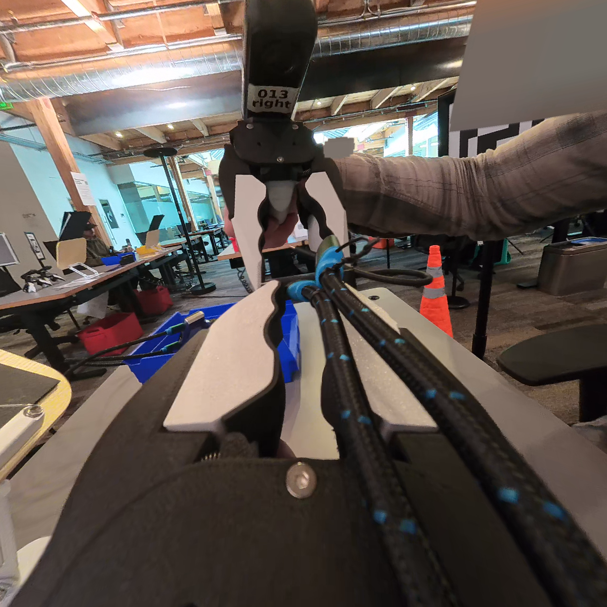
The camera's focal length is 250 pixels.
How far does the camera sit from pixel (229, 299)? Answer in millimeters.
3346 mm

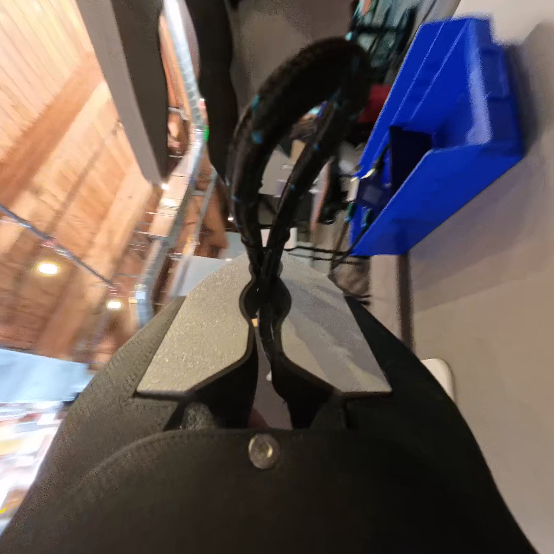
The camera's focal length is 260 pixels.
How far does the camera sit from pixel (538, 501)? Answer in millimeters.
220 mm

